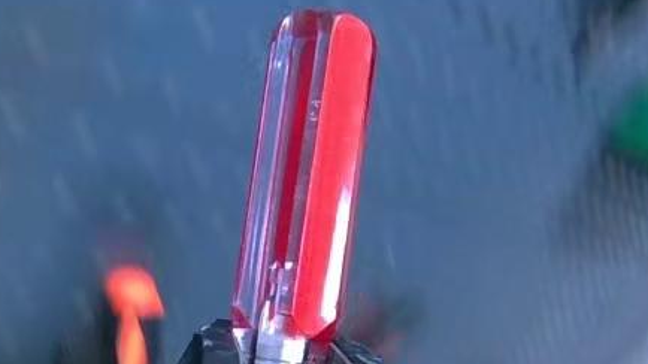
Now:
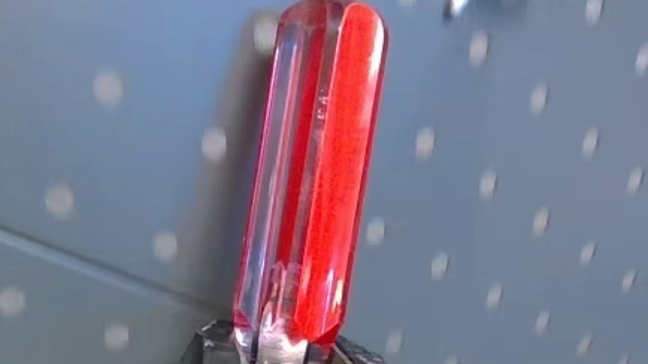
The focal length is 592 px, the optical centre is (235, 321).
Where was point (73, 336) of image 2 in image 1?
[78, 193]
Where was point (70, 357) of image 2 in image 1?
[77, 206]
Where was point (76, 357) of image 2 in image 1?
[81, 206]
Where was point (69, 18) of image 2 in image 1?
out of view
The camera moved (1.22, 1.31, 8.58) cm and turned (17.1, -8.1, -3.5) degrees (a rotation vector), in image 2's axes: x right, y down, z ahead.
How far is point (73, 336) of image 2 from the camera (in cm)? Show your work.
Match in image 1: (78, 193)
Lens distortion: small
Without the rotation = (78, 193) rotated by (-17.1, 8.1, 3.5) degrees = (170, 367)
Shift in x = 170 − 73 = 97 px
Pixels from centre = 170 − 235 = -65 px
Depth = (focal length × move right − pixels from centre × move ahead) ÷ shift = (592 × 1.22 − (-65) × 8.58) ÷ 97 = (722.24 − (-557.7)) ÷ 97 = 1279.94 ÷ 97 = 13.2 cm
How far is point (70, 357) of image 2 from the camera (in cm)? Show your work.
Match in image 1: (77, 206)
Lens distortion: small
Without the rotation = (77, 206) rotated by (-17.1, 8.1, 3.5) degrees = (168, 379)
Shift in x = 168 − 70 = 98 px
Pixels from centre = 168 − 235 = -67 px
Depth = (focal length × move right − pixels from centre × move ahead) ÷ shift = (592 × 1.22 − (-67) × 8.58) ÷ 98 = (722.24 − (-574.86)) ÷ 98 = 1297.1 ÷ 98 = 13.2 cm
